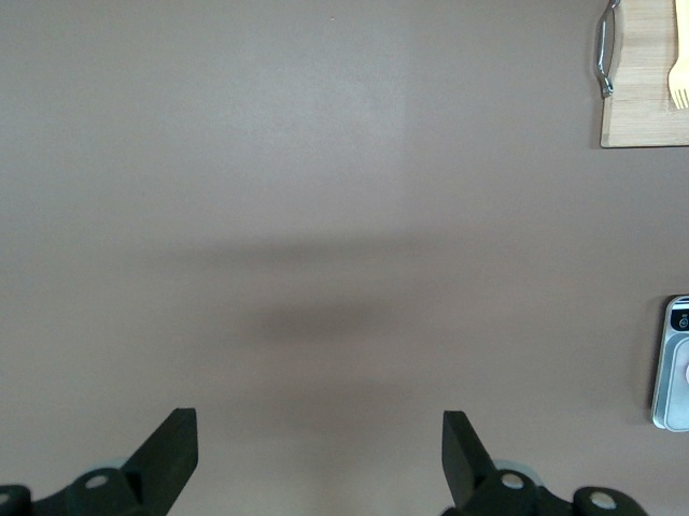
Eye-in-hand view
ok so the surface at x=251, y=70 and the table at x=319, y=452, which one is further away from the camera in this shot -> The table at x=319, y=452.
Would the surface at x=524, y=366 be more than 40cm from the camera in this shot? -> Yep.
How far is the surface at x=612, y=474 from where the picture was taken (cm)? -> About 63.4cm.
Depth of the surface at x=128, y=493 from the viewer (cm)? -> About 10.1cm.
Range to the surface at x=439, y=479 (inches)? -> About 24.2in.
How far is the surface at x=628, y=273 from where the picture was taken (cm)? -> About 56.2cm.
